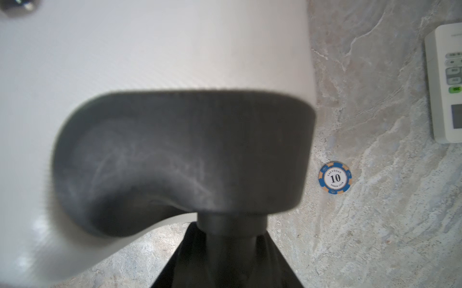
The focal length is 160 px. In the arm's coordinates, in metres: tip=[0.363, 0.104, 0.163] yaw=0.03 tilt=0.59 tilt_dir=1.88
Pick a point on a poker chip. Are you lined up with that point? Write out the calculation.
Poker chip: pixel (335, 177)
Spot straight below the gripper: (238, 201)
Gap right in the image ≈ 0.131 m
Gap up in the image ≈ 0.033 m
Image right, in the arm's axes = (cos(yaw), sin(yaw)) = (cos(0.03), sin(0.03)) = (1.000, 0.030)
Image up, in the arm's axes = (-sin(yaw), cos(yaw)) = (-0.030, 1.000)
Move = gap right × image right + gap up × image up = 0.131 × (1.000, 0.030) + 0.033 × (-0.030, 1.000) = (0.130, 0.037) m
Goal = tip + move = (0.363, 0.104) + (0.130, 0.037) = (0.493, 0.141) m
Length of the move = √(0.130² + 0.037²) = 0.135 m
Lined up (within 0.02 m)? 0.135 ≥ 0.02, so no
